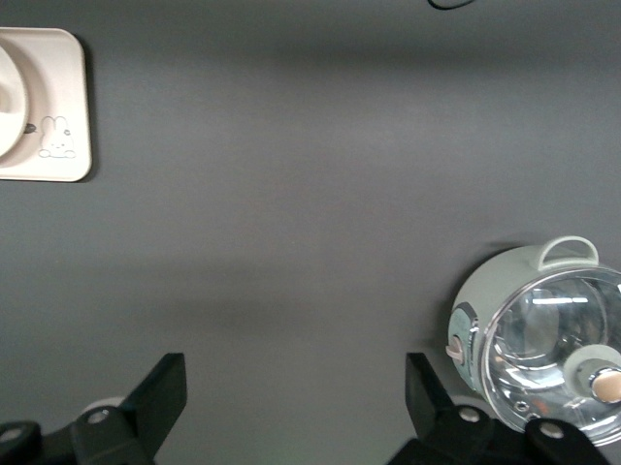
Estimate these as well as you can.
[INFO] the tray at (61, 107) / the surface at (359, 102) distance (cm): 45.3
